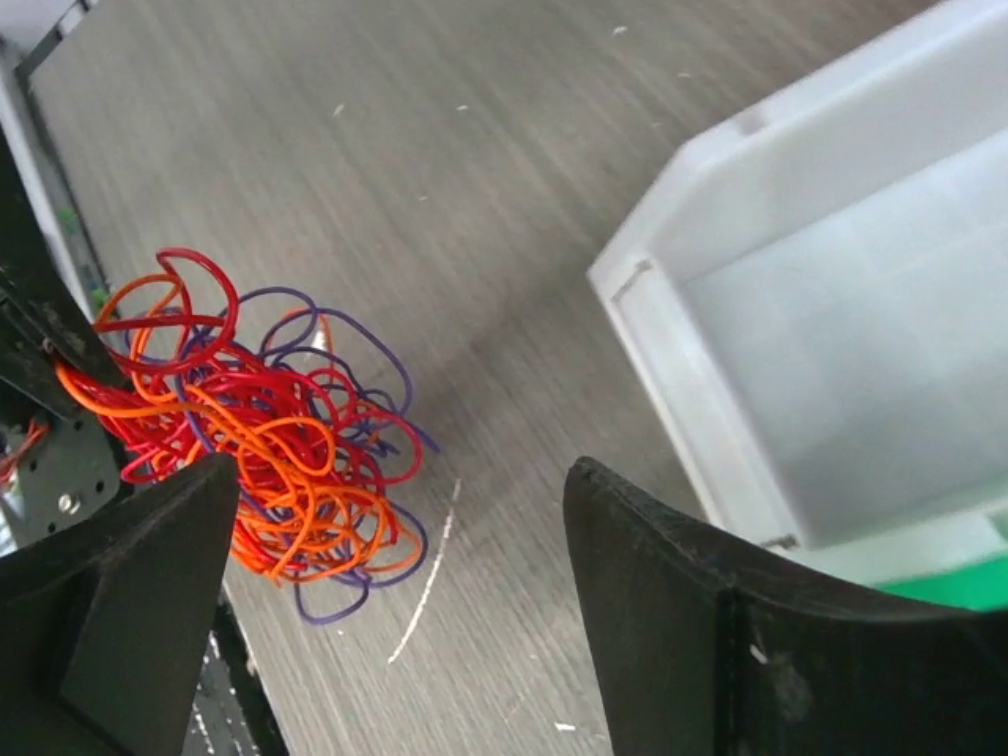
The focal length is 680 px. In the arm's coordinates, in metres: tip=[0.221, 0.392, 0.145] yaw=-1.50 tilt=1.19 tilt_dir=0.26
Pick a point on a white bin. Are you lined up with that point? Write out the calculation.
White bin: pixel (837, 274)
Going straight down, the gripper lands at: (541, 516)
Error right in the image ≈ 0.110 m
Error up in the image ≈ 0.076 m
Image right, in the arm's axes = (cos(yaw), sin(yaw)) = (cos(-1.50), sin(-1.50)) = (0.071, -0.997)
Image up, in the arm's axes = (-sin(yaw), cos(yaw)) = (0.997, 0.071)
Move = error right × image right + error up × image up = 0.110 × (0.071, -0.997) + 0.076 × (0.997, 0.071) = (0.084, -0.104) m
New position = tip + move = (0.221, 0.392) + (0.084, -0.104) = (0.305, 0.288) m
Length of the move = √(0.084² + (-0.104)²) = 0.134 m
Lined up (within 0.02 m)? 0.134 ≥ 0.02, so no
